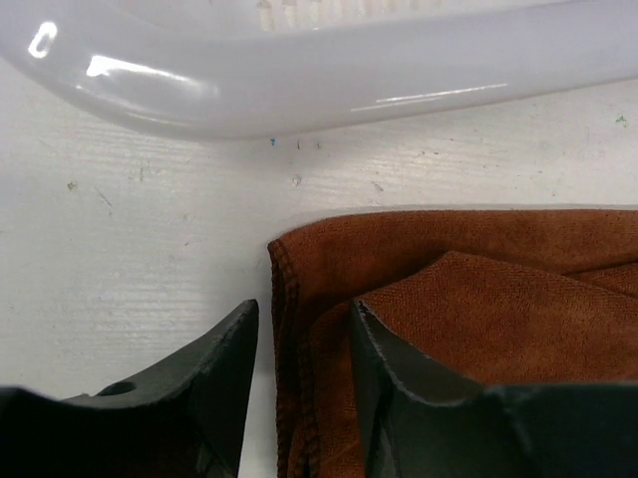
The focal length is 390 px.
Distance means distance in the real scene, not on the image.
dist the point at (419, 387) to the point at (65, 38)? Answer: About 16.2 centimetres.
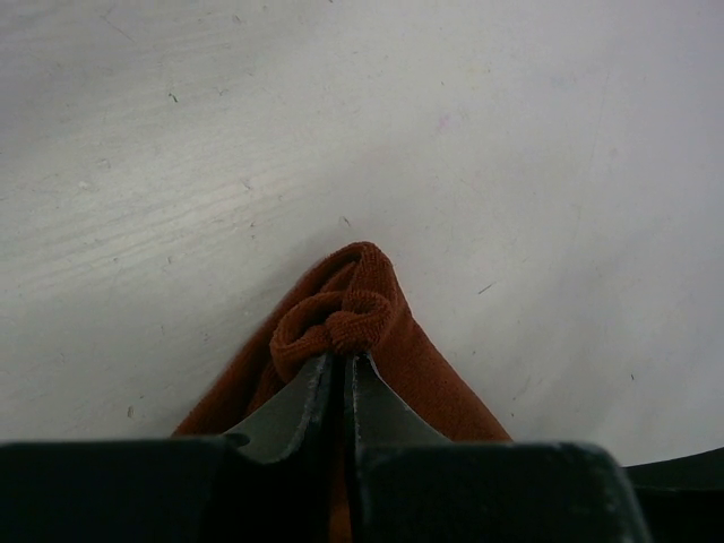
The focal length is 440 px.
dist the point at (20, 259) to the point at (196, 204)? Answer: About 5.2 centimetres.
